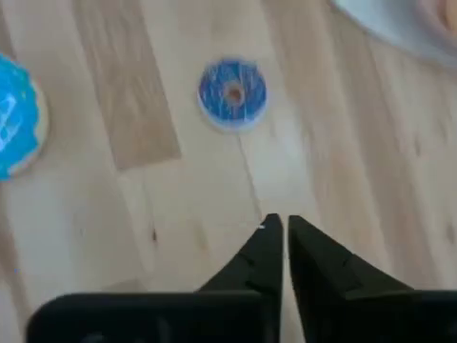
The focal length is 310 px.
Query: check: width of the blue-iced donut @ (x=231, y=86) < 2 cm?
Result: no
